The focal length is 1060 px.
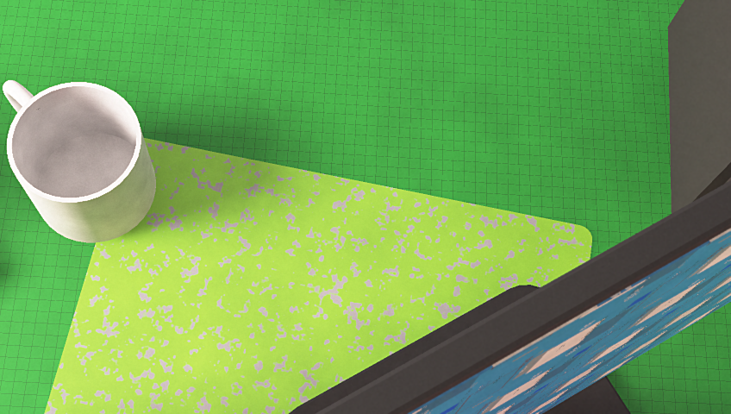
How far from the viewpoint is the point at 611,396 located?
0.716 m

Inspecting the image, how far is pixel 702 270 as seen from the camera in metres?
0.289

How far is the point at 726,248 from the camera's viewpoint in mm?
269

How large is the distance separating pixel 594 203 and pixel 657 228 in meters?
0.566

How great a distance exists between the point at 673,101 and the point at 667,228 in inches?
23.98

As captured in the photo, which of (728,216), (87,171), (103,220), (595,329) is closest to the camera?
(728,216)

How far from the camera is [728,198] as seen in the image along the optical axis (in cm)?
22.6

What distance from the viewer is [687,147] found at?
758mm

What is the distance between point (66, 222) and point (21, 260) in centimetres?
5.6

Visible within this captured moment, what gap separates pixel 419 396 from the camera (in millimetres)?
206

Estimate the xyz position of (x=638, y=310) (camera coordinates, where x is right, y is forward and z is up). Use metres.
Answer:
(0.075, 0.292, -0.028)

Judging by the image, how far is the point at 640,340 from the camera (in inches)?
17.40

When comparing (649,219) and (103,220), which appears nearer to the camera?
(103,220)

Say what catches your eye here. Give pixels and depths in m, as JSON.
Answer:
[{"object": "mug", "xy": [81, 159], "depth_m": 0.760}]

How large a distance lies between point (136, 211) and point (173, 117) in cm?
8.7

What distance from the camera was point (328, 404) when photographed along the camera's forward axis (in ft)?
2.304

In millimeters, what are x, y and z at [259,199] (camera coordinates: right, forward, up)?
(-76, 762, 5)

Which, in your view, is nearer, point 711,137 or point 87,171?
point 711,137
